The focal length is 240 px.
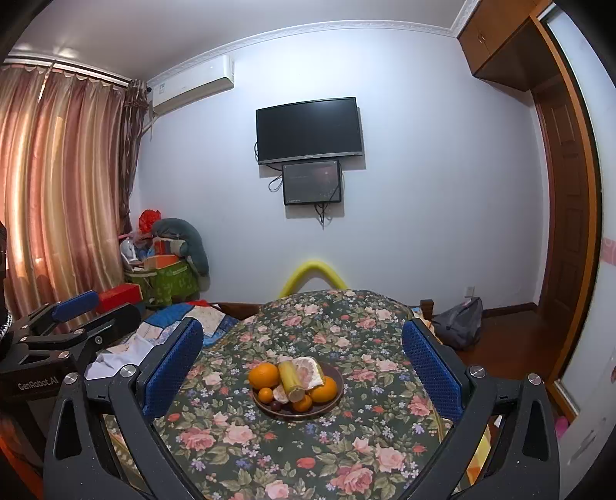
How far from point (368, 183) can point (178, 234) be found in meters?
1.483

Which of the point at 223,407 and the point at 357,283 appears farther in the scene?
the point at 357,283

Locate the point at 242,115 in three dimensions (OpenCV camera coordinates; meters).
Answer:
(-0.462, -1.100, 1.599)

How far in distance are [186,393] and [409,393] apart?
47.9 cm

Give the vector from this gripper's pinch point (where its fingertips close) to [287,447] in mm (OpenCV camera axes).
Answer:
(-24, 281, 168)

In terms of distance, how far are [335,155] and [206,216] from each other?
1.116 meters

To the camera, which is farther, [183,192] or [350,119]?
[183,192]

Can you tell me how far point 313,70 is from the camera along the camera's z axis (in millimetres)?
1418

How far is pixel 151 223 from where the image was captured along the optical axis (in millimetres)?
1850

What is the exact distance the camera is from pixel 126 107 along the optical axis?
1.468m

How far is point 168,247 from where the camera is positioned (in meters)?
1.703

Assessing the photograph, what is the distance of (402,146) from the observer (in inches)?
56.46

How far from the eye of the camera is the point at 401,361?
531mm

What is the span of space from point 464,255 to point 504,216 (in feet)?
1.631

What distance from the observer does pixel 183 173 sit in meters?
1.793

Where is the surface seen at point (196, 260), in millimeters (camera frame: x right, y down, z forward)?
(-846, 41, 1791)

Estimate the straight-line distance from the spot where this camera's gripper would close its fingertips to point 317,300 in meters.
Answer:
0.752

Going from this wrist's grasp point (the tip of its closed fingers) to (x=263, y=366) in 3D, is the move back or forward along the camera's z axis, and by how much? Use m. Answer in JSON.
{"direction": "forward", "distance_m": 0.319}

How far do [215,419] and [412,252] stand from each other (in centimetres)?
159.5

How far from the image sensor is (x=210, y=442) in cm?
29.1

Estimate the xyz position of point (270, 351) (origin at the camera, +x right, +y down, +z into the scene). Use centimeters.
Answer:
(-8.5, 27.2, 62.9)

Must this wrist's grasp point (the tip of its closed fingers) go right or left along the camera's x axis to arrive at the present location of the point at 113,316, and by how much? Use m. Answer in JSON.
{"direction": "left", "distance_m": 0.116}

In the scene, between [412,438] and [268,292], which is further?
[268,292]

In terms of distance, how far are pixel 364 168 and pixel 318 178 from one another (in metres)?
0.332

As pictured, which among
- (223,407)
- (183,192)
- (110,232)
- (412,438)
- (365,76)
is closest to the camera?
(412,438)

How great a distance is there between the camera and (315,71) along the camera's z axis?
55.83 inches

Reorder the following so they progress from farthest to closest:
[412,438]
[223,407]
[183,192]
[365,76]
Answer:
[183,192] > [365,76] > [223,407] > [412,438]
